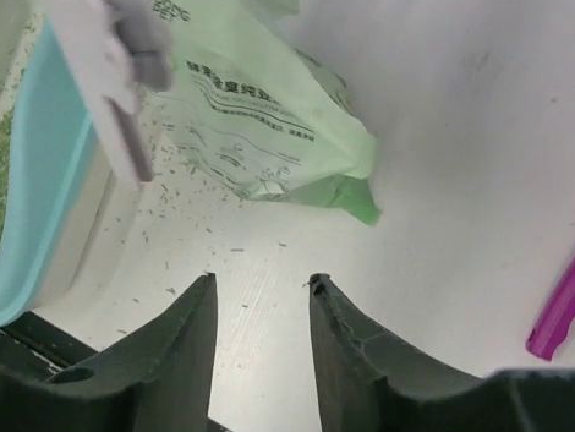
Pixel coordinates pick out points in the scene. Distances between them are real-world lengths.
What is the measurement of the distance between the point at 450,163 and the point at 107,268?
16.89 inches

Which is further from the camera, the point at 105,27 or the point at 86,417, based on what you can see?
the point at 105,27

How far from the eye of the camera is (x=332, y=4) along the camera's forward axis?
22.12 inches

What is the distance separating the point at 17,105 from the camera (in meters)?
0.481

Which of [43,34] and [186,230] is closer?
[43,34]

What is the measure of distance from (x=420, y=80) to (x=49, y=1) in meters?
0.424

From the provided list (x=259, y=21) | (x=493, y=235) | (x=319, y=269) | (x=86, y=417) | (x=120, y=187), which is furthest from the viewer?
(x=120, y=187)

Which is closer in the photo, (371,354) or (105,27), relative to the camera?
(371,354)

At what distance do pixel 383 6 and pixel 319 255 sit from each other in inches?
11.24

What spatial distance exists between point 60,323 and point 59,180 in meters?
0.208

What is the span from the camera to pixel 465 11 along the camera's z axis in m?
0.511

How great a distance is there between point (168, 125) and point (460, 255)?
12.14 inches

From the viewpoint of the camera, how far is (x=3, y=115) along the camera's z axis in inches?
27.66

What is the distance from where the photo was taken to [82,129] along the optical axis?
0.529 metres

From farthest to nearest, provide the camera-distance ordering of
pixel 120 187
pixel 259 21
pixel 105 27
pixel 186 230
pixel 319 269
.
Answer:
pixel 120 187
pixel 186 230
pixel 319 269
pixel 259 21
pixel 105 27

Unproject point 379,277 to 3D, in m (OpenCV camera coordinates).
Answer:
(0.095, 0.063, 0.494)

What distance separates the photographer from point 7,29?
70.6 cm

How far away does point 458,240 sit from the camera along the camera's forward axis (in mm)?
476

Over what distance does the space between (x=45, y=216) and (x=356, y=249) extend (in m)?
0.343

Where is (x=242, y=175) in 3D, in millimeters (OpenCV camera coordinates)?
(-41, -36, 437)

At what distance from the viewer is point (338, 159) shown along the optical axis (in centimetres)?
38.2

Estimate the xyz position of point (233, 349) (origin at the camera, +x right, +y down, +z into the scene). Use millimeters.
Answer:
(-61, 150, 531)

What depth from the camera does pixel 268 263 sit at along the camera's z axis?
1.754 feet
